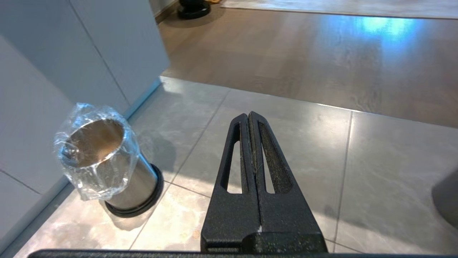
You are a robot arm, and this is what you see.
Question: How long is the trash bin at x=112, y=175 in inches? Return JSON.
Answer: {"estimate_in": 15.6}

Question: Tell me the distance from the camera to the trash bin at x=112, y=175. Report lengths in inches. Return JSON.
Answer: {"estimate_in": 24.8}

